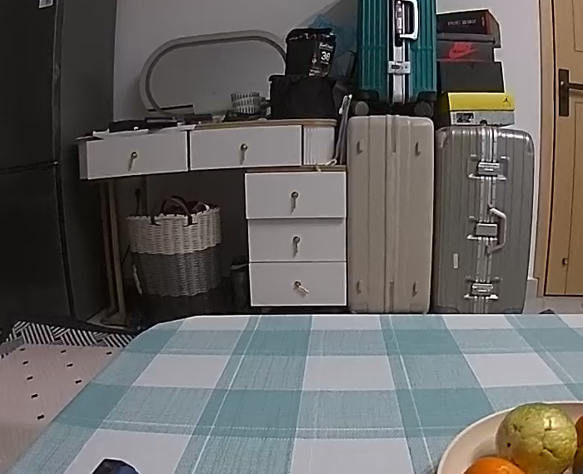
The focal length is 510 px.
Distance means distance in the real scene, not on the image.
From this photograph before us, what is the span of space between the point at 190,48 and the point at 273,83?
61.1cm

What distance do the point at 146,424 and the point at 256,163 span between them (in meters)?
1.65

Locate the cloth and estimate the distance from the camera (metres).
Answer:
(284, 395), 0.441 metres

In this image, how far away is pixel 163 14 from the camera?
7.822 feet

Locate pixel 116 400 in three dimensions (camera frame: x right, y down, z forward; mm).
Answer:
(-166, 145, 439)

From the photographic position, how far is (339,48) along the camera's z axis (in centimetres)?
227.8

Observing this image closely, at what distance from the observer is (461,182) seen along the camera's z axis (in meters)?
1.89

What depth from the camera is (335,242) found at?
199.4 cm

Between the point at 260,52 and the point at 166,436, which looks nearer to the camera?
the point at 166,436

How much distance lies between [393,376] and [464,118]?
68.74 inches

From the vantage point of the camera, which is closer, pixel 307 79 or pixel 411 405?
pixel 411 405

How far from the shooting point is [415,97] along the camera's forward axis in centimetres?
196.9

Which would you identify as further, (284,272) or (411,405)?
(284,272)

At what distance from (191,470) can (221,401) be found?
0.10 meters

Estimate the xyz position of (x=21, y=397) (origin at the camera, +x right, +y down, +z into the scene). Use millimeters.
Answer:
(-969, 518, 1559)

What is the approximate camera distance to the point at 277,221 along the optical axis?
2011 mm

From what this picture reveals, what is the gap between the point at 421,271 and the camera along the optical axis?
197.2 centimetres

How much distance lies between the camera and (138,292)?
2249 millimetres
